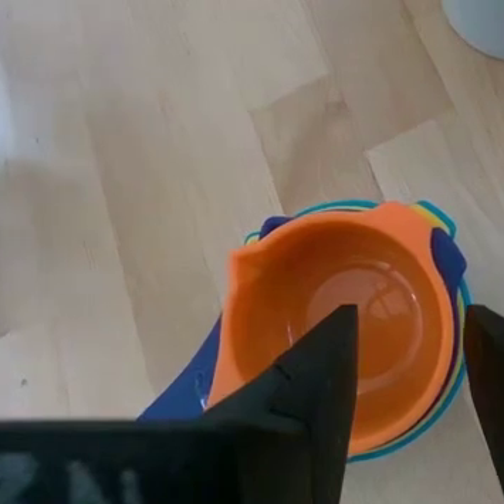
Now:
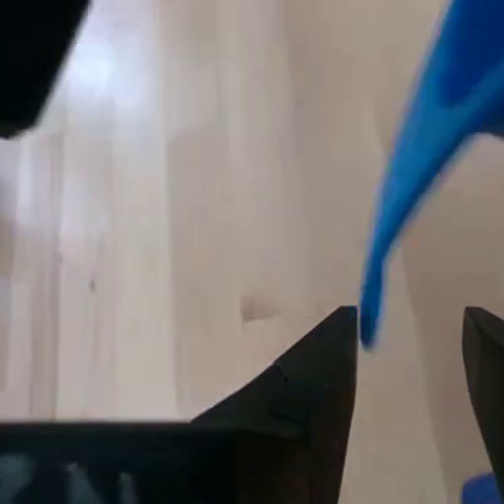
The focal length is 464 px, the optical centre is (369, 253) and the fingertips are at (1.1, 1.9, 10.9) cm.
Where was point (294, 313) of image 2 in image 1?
[27, 327]
